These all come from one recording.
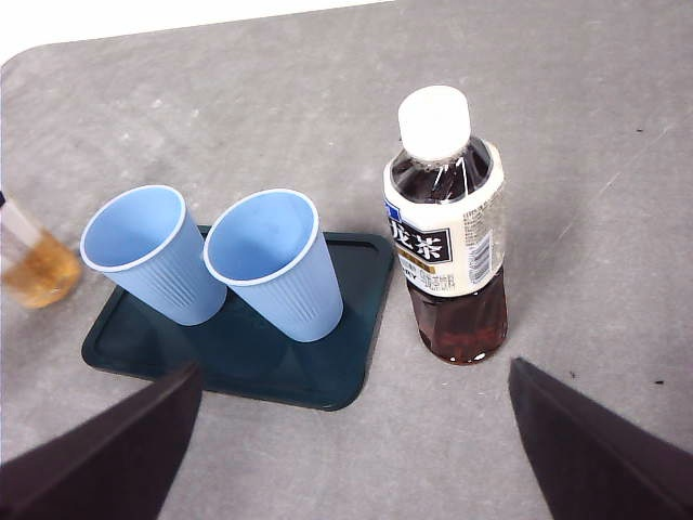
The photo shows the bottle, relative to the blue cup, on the right.
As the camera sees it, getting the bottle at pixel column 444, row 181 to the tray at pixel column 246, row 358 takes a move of 13.0 centimeters left, 11.7 centimeters down and 17.4 centimeters forward.
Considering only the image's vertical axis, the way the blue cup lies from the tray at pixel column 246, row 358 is up.
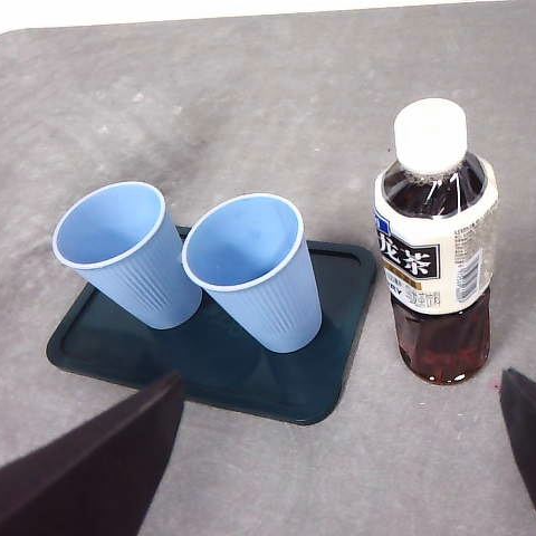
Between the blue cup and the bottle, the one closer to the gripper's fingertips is the bottle.
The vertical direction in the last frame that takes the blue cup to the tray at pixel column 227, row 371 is down.
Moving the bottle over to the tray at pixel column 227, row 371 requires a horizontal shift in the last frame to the left.
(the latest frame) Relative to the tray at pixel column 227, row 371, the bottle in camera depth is closer.
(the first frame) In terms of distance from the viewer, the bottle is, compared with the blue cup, closer.
